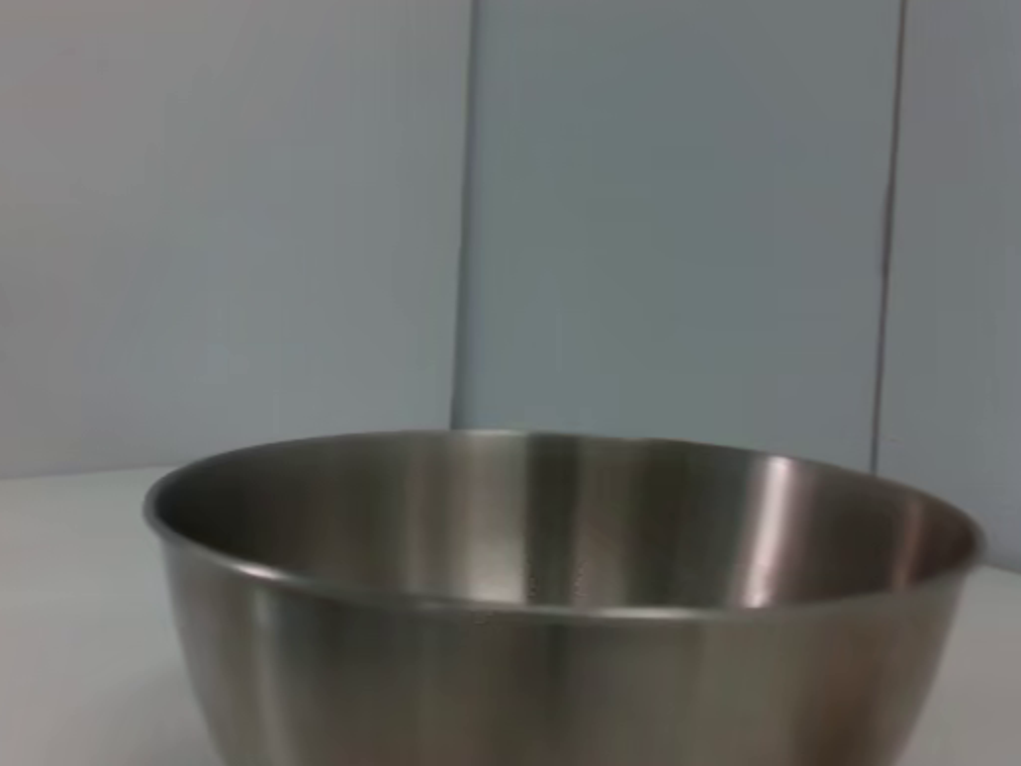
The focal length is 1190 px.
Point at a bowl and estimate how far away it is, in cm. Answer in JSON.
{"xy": [436, 624], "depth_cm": 24.7}
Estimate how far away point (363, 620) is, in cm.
25.2
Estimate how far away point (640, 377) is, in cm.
86.4
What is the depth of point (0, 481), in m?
0.80
